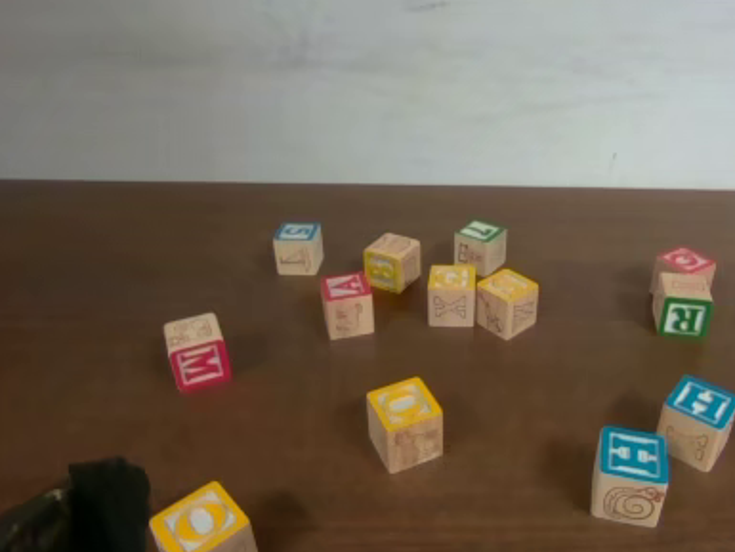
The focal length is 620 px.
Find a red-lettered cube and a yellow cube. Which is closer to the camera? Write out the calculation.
Red-lettered cube: at (197, 356), depth ~ 35.4 cm
Yellow cube: at (401, 407), depth ~ 30.8 cm
Depths: 30.8 < 35.4
Closer: yellow cube
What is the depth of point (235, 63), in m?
0.570
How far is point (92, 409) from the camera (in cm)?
34.8
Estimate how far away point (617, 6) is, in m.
0.536
